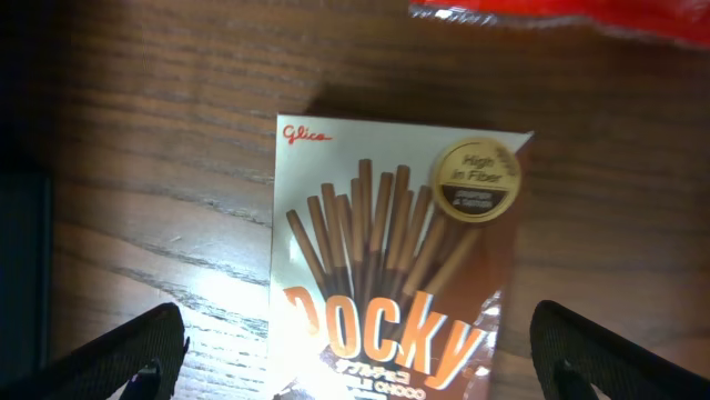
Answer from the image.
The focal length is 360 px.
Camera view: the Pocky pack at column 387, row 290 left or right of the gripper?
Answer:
right
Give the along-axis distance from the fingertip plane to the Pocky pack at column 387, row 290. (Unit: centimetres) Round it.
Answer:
2 centimetres
